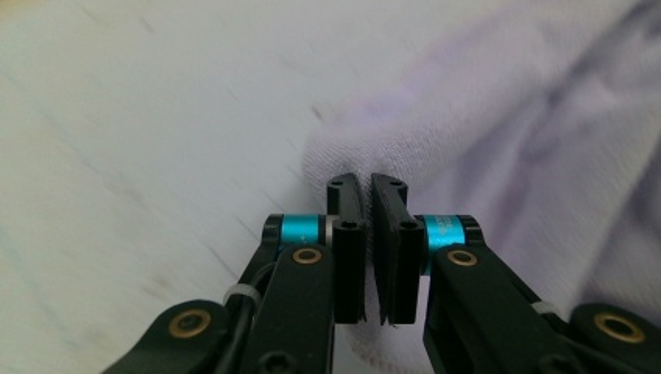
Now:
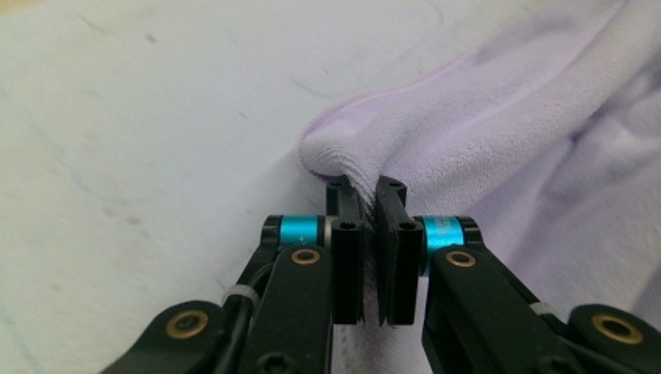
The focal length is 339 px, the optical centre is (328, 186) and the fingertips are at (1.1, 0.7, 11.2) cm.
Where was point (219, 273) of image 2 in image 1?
[219, 247]
